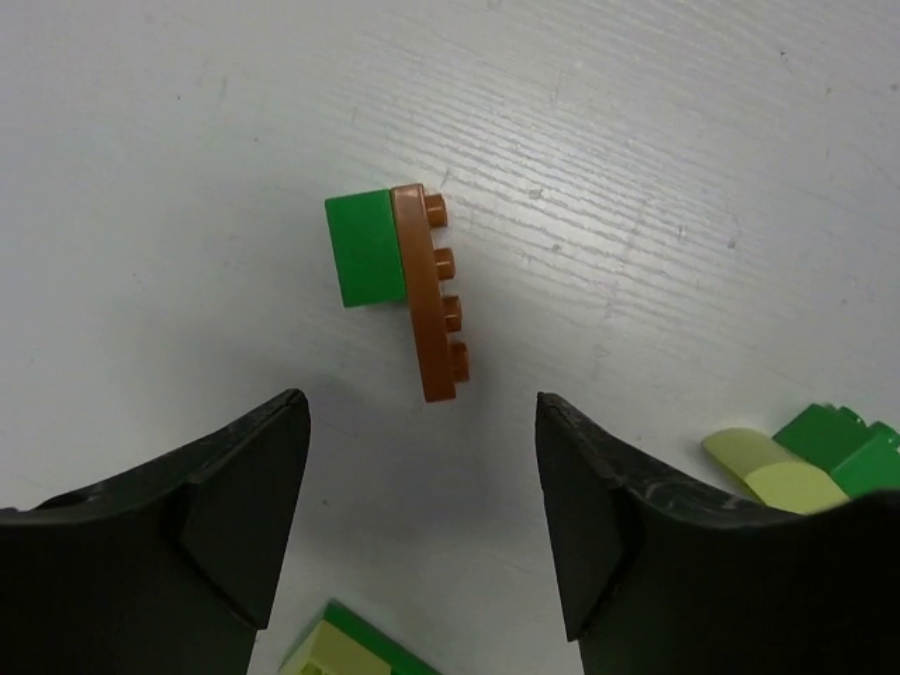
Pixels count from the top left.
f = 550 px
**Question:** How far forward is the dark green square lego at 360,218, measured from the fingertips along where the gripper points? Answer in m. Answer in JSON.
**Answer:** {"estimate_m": 0.045}

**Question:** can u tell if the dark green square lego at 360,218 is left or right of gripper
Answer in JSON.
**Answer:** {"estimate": "left"}

